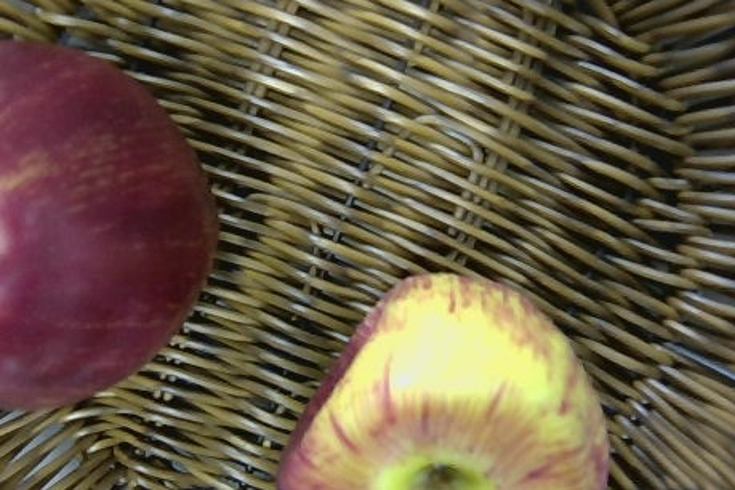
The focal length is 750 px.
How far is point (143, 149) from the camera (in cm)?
14.8
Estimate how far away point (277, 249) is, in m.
0.208
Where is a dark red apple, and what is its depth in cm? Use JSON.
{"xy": [15, 221], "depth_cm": 12.5}
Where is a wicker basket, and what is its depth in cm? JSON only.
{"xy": [487, 95], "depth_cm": 19.7}
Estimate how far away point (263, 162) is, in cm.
20.3
